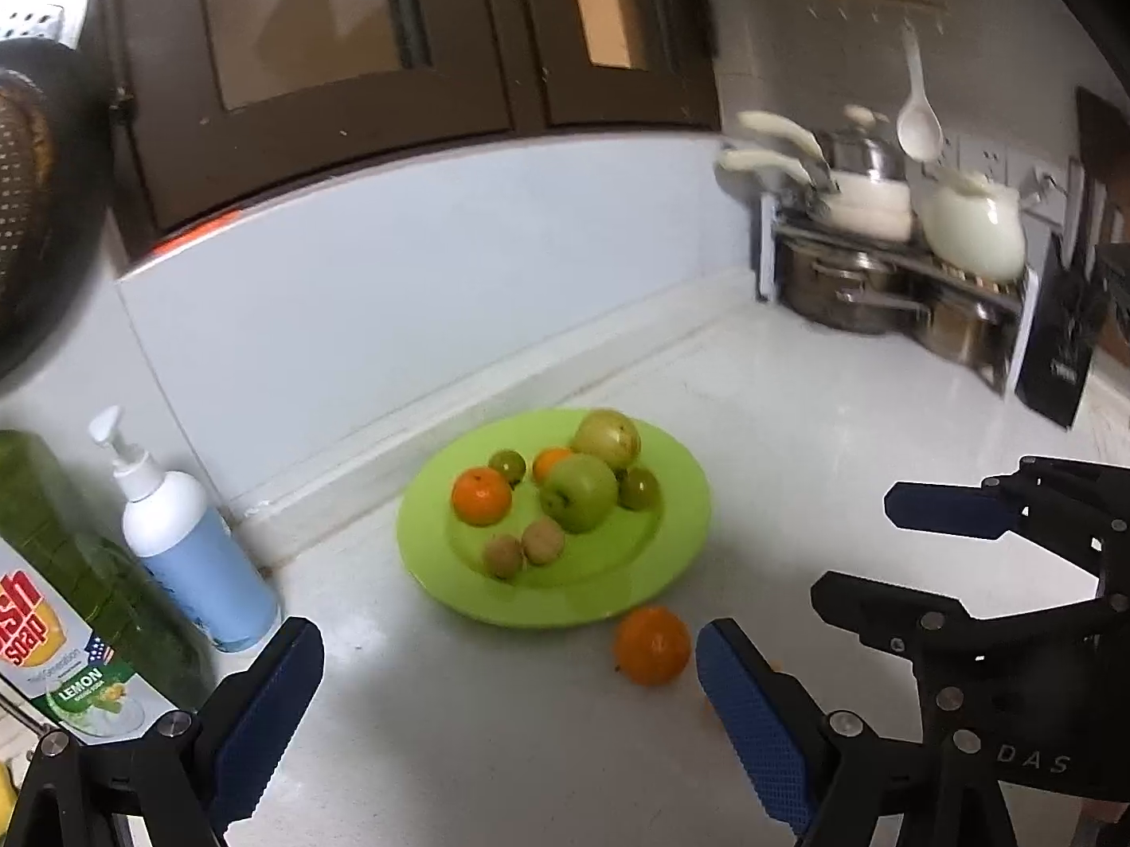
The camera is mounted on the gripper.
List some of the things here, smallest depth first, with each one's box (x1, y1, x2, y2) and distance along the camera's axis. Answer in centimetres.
- white pump bottle: [88, 406, 283, 652]; 22.1 cm
- orange fruit: [613, 605, 692, 686]; 22.3 cm
- green plate: [397, 409, 710, 628]; 29.9 cm
- green apple: [539, 453, 618, 533]; 30.8 cm
- small green fruit: [619, 467, 660, 511]; 32.6 cm
- orange fruit: [451, 466, 512, 527]; 33.4 cm
- green apple: [570, 409, 641, 472]; 34.1 cm
- small green fruit: [487, 449, 526, 487]; 36.6 cm

